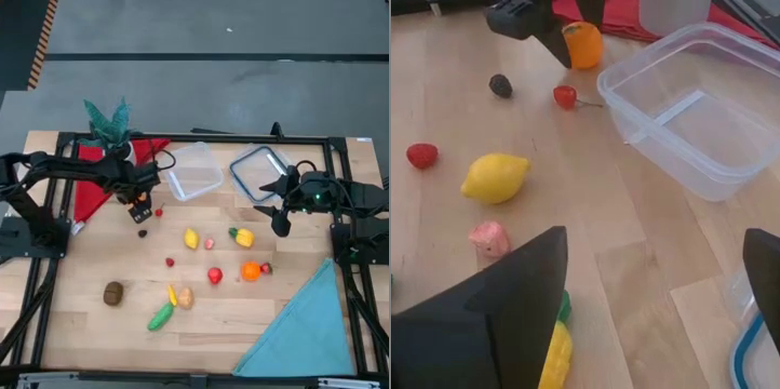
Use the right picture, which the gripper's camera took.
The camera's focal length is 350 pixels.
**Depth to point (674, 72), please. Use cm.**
38.5 cm

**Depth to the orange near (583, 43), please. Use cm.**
42.3 cm

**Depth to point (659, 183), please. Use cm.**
33.0 cm

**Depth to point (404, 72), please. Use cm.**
47.4 cm

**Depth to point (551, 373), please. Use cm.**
20.9 cm

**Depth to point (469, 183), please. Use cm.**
30.9 cm

